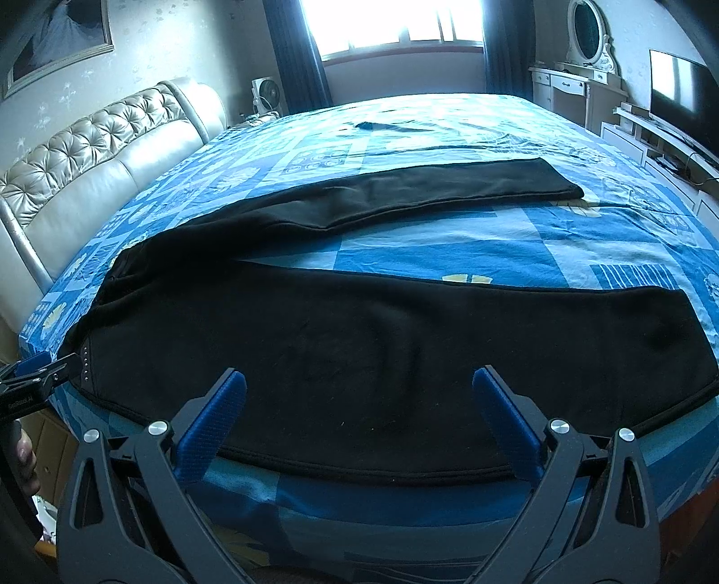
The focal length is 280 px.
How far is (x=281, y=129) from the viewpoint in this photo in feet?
3.532

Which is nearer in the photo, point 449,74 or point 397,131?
point 397,131

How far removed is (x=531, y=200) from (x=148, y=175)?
4.948 ft

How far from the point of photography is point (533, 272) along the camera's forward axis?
22.3cm

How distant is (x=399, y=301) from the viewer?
22.4cm

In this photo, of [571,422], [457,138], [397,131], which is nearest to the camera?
[571,422]

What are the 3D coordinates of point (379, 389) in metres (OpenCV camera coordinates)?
(0.012, 0.065, 0.174)

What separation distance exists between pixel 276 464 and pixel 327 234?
252 mm

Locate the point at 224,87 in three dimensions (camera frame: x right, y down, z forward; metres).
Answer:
(-1.241, -1.855, 1.797)

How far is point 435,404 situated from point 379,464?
5.0 cm

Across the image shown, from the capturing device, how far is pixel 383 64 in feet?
7.303

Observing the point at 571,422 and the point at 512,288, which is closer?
the point at 571,422

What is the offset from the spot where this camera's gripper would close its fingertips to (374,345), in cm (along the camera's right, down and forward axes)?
(0.9, 0.4, 7.0)

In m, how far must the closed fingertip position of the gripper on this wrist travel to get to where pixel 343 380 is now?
0.061

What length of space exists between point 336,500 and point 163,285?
1.113 ft

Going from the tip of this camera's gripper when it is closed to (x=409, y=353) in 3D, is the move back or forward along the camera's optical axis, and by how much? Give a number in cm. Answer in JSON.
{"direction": "forward", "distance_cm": 5.9}

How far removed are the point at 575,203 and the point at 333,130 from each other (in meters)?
0.734

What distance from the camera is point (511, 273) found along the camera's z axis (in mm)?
230

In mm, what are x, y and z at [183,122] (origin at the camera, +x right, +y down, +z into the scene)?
(-1050, -997, 1170)

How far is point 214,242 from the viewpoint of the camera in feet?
1.053

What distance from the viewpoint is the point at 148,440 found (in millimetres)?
53

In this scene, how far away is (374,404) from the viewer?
0.166 m

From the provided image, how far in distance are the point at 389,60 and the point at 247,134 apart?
2079 mm

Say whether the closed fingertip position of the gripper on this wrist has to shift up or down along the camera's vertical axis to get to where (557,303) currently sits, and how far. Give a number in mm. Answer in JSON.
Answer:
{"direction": "up", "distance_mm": 25}

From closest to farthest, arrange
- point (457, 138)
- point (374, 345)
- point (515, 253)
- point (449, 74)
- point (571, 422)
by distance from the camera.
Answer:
point (571, 422) → point (374, 345) → point (515, 253) → point (457, 138) → point (449, 74)

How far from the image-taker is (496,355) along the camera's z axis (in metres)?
0.172

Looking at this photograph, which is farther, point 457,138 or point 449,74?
point 449,74
